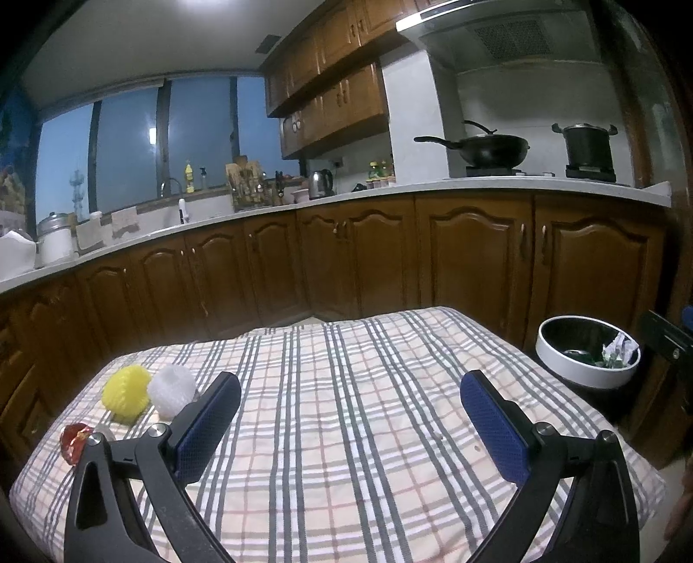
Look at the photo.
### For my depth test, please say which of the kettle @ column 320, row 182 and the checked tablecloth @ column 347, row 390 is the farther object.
The kettle.

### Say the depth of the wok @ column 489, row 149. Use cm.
83.5 cm.

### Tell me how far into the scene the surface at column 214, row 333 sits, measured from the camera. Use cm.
131.4 cm.

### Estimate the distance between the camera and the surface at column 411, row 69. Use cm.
107.7 cm.

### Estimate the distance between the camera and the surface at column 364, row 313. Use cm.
150.9 cm.

